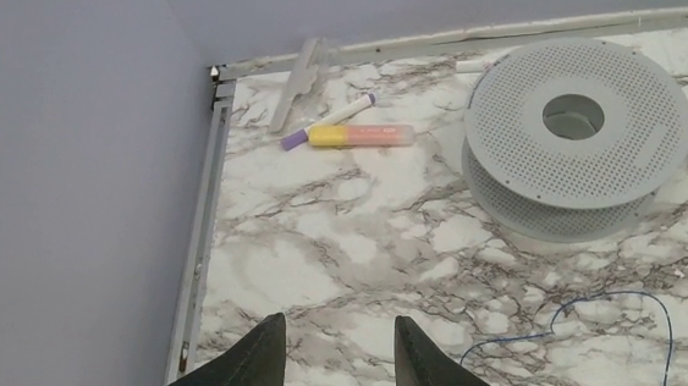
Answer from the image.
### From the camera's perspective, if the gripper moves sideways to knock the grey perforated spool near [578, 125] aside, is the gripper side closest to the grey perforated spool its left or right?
right

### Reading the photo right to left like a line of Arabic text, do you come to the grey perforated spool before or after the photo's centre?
before

